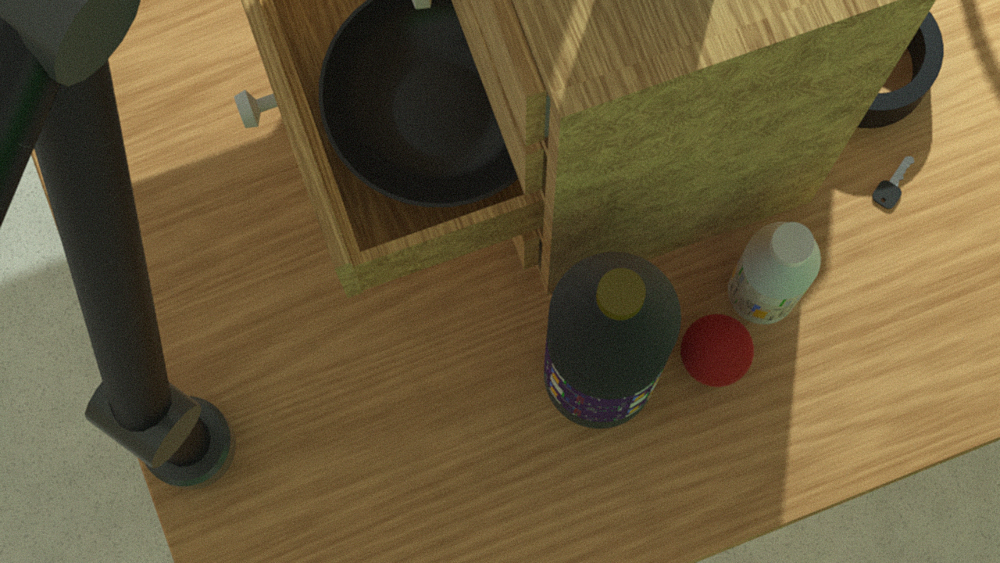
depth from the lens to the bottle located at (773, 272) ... 1.29 metres
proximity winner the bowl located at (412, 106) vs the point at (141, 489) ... The bowl located at (412, 106)
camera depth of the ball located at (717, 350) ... 1.35 metres
